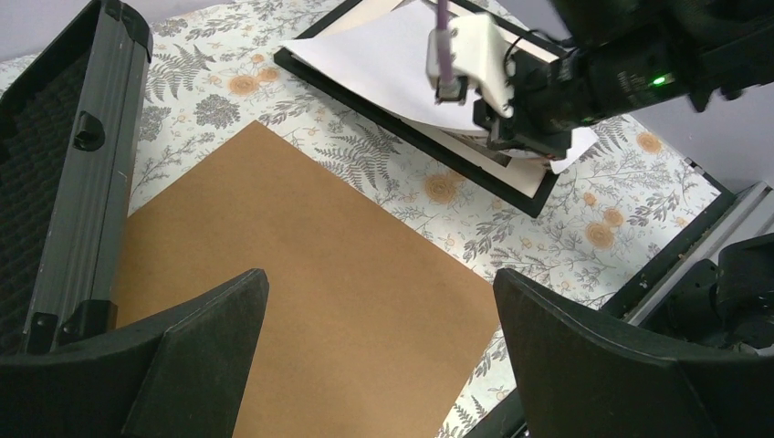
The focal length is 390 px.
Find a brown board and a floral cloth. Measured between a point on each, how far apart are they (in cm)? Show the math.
Brown board: pixel (380, 323), depth ≈ 42.1 cm
Floral cloth: pixel (630, 195), depth ≈ 55.5 cm
Gap across the image ≈ 38.3 cm
Depth gap = 55.5 − 42.1 = 13.4 cm
Total distance = √(gap across the image² + depth gap²) = √(38.3² + 13.4²) = 40.6 cm
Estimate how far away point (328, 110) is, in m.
0.552
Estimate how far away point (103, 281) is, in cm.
24.7
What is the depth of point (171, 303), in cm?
40.1
